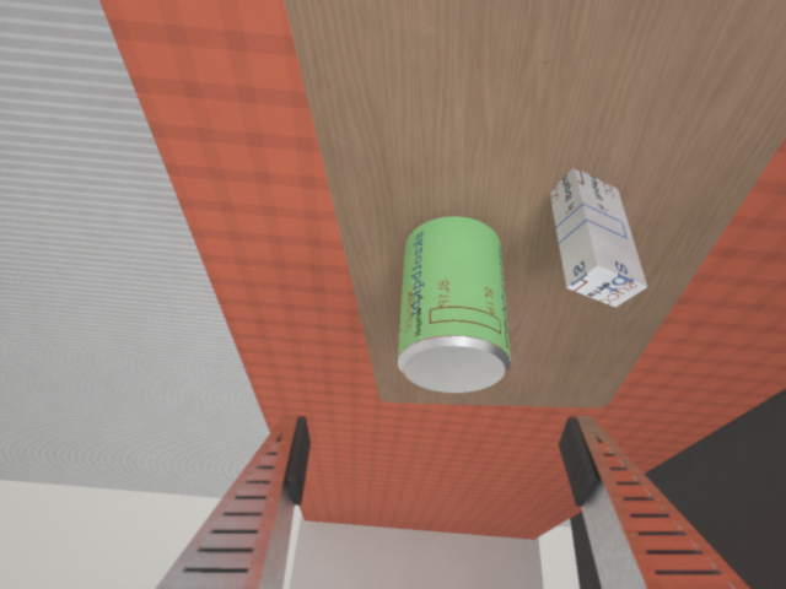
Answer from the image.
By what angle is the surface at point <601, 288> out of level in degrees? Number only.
0
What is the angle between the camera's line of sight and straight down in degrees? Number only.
54
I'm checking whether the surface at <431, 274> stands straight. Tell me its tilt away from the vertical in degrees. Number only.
0
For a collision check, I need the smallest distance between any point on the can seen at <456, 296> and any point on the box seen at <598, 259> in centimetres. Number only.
5
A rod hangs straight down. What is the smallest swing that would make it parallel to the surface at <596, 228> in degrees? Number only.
0
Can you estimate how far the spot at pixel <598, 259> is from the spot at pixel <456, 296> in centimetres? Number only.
9
